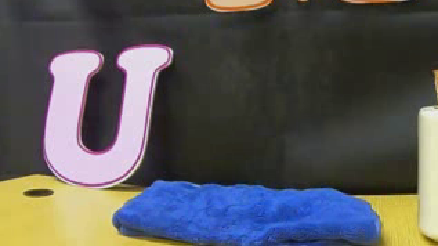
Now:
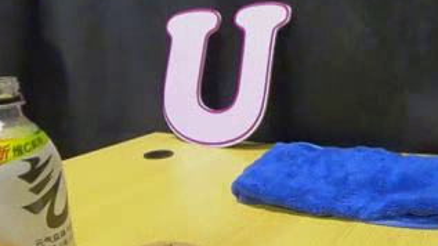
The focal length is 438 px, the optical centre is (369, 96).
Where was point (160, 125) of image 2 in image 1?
[40, 165]
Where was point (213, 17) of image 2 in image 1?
[96, 58]
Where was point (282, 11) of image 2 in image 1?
[164, 54]
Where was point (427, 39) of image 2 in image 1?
[302, 80]
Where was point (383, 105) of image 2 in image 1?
[259, 146]
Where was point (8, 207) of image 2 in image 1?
out of view
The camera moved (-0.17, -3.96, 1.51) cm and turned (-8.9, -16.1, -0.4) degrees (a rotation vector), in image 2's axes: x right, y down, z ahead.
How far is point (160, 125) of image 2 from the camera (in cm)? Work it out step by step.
In image 1: (40, 165)
Lens distortion: too large to triangulate
Depth ≈ 92.5 cm
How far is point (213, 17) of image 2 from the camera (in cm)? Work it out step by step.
In image 1: (96, 58)
Lens distortion: too large to triangulate
Depth ≈ 84.5 cm
